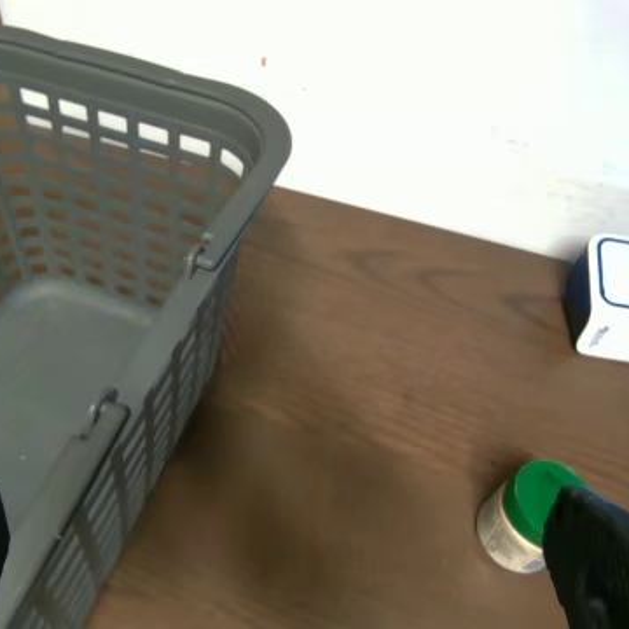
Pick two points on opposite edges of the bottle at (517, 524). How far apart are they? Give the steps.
Actual size ~ 9.6 cm
Opposite edges: (499, 562), (549, 462)
Size in the image = sqrt((549 - 499)**2 + (562 - 462)**2) = 112 px
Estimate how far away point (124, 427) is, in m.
0.245
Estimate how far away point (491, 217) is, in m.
0.727
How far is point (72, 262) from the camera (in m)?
0.585
